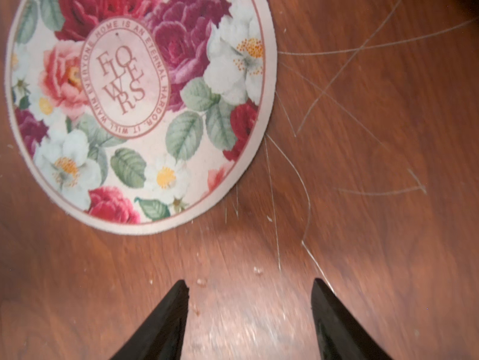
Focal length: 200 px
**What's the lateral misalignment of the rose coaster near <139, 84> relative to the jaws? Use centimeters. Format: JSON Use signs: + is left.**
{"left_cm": 7.0}

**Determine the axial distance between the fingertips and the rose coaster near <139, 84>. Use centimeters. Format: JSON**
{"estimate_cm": 7.0}

